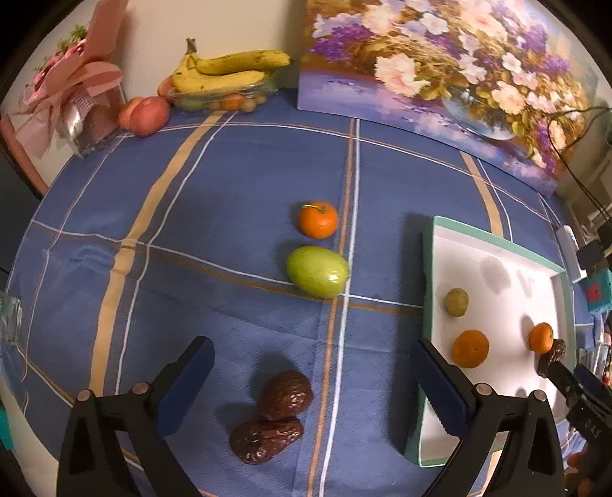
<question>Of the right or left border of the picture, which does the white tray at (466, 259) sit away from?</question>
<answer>Left</answer>
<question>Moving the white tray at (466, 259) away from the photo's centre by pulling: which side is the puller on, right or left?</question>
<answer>Right</answer>
